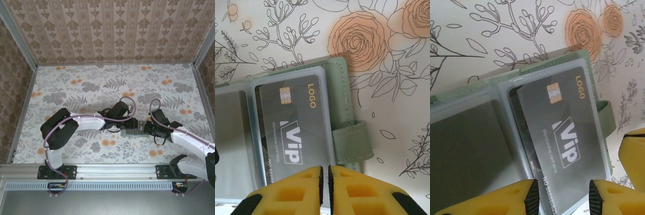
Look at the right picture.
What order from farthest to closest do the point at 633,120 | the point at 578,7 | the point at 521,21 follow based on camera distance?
the point at 633,120
the point at 578,7
the point at 521,21

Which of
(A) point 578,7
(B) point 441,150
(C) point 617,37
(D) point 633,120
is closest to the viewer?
(B) point 441,150

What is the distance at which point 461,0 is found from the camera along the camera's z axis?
10.7cm

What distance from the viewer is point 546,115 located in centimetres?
12.5

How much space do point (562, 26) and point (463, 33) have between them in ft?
0.219

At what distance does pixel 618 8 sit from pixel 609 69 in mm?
54

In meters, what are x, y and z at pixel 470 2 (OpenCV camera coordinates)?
(-0.032, -0.051, 0.110)

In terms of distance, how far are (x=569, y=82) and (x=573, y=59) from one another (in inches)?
0.99

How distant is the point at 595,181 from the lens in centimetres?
8.7

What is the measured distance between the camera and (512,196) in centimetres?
7.6

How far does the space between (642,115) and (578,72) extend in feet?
0.379

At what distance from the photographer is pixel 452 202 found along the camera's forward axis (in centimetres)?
10.1

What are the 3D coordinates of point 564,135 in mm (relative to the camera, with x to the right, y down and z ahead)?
(17, 17, 133)

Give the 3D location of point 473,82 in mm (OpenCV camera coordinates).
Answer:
(-31, -13, 112)

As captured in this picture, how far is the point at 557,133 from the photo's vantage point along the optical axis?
0.130 m

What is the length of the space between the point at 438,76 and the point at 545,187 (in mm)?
83

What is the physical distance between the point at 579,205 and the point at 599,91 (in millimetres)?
86

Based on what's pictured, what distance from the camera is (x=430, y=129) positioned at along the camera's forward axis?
96 mm

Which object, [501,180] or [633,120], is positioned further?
[633,120]

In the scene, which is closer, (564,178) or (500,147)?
(500,147)

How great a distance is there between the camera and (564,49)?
147mm

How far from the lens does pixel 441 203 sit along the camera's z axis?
98mm

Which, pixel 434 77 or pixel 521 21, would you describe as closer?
pixel 434 77
